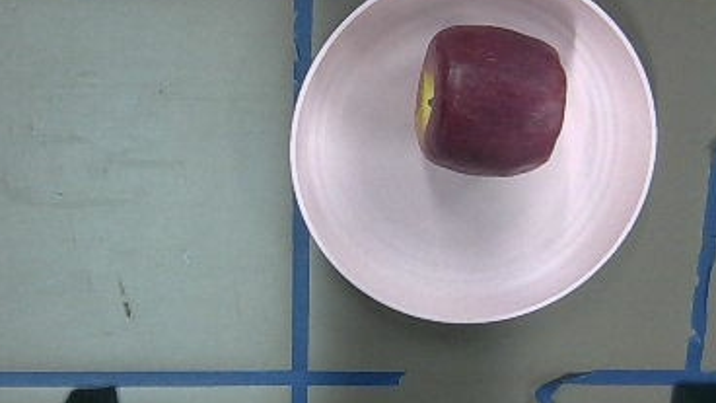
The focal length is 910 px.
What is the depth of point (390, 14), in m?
0.48
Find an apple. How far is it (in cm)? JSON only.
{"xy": [491, 100], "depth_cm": 43.0}
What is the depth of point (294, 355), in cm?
54.7
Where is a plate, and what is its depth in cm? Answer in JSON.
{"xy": [467, 248], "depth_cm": 52.7}
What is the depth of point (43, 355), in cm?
54.2
